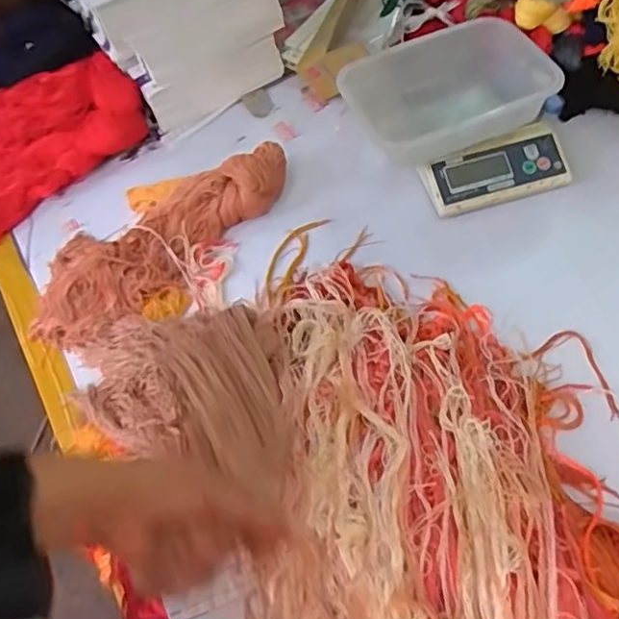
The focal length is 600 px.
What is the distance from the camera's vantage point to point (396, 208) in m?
0.840

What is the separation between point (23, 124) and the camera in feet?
3.322

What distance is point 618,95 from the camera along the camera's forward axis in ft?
2.889

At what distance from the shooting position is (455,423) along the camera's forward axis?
0.625 m

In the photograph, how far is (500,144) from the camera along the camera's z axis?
2.729 feet

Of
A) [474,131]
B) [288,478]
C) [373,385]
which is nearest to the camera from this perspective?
[288,478]

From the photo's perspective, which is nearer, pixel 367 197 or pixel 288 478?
pixel 288 478

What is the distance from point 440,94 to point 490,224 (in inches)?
9.11

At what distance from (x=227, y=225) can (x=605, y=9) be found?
62.6 cm

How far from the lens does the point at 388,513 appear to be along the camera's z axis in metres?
0.584

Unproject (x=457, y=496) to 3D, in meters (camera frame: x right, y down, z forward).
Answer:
(0.140, 0.173, 0.570)

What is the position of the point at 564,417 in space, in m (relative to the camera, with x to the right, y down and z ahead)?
(0.285, 0.119, 0.659)

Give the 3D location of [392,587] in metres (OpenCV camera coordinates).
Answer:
(0.074, 0.239, 0.539)

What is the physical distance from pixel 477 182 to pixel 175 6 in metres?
0.518

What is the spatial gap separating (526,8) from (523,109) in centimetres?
21.3

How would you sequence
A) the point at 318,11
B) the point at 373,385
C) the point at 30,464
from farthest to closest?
the point at 318,11
the point at 373,385
the point at 30,464

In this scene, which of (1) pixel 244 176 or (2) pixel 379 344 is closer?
(2) pixel 379 344

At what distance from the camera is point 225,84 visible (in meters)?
1.013

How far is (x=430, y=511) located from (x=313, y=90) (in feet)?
2.380

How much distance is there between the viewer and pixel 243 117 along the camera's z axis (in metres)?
1.037

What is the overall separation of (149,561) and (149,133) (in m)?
0.773

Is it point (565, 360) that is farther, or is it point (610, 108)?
point (610, 108)

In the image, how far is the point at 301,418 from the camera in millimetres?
672
